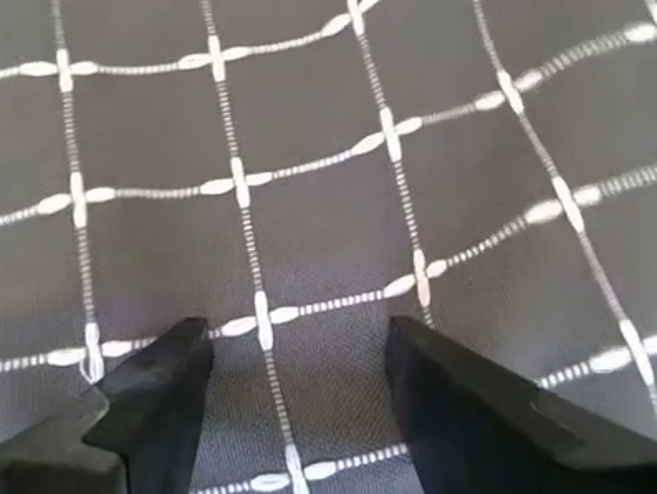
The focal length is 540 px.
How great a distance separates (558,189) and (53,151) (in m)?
0.111

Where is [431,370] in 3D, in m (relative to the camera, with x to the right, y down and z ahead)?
(0.016, 0.020, 0.089)

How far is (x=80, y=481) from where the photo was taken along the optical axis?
4.0 centimetres

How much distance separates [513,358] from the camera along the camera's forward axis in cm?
11.2

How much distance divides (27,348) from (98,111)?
0.055 metres

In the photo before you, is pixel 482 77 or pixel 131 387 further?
pixel 482 77

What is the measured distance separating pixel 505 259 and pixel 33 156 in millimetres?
105

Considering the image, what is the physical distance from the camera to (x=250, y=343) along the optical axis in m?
0.108

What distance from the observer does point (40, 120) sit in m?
0.115

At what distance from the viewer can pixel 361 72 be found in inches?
4.91

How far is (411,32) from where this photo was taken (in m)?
0.125

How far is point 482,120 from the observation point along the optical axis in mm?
125

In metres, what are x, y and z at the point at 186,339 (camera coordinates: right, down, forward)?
(-0.025, 0.016, 0.090)

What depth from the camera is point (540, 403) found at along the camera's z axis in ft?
0.245

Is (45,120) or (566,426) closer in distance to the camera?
(566,426)

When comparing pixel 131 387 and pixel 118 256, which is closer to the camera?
pixel 131 387

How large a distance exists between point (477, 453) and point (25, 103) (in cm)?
11.5

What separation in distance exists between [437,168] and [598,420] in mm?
64

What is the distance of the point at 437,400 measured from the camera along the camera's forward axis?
8.7 cm

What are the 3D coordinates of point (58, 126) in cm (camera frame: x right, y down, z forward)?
(-6.1, -2.7, 11.5)
